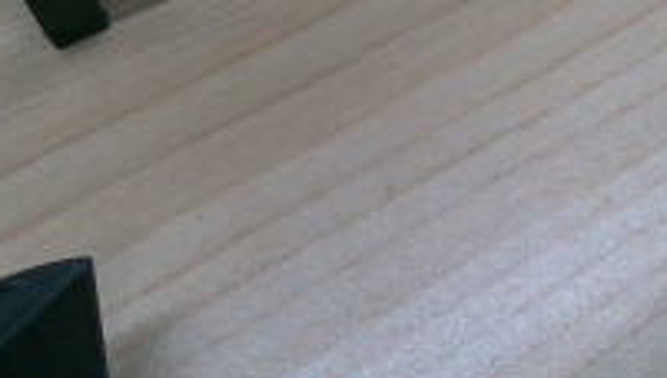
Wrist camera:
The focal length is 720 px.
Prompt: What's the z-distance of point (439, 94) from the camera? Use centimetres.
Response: Approx. 11.9 centimetres

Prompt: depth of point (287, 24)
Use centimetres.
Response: Approx. 12.8 centimetres

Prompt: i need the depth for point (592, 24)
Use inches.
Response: Approx. 4.9 inches

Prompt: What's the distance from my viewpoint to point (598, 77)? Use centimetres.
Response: Approx. 11.9 centimetres

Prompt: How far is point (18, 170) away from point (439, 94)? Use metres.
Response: Approx. 0.068 metres

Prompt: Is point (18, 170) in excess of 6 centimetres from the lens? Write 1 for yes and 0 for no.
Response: 1

